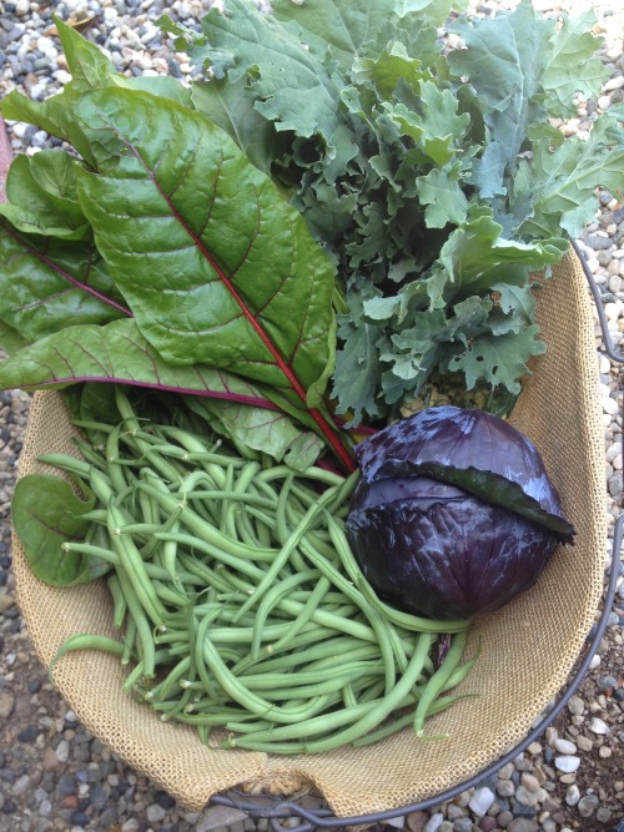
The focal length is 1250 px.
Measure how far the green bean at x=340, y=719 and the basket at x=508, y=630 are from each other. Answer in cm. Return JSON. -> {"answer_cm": 12.4}
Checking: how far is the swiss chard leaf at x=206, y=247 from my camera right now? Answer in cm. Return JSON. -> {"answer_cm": 80.6}
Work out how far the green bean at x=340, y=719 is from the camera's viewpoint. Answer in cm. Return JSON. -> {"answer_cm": 77.7}
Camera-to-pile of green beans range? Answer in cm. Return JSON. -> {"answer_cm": 79.9}
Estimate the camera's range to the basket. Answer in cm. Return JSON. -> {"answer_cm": 80.8}
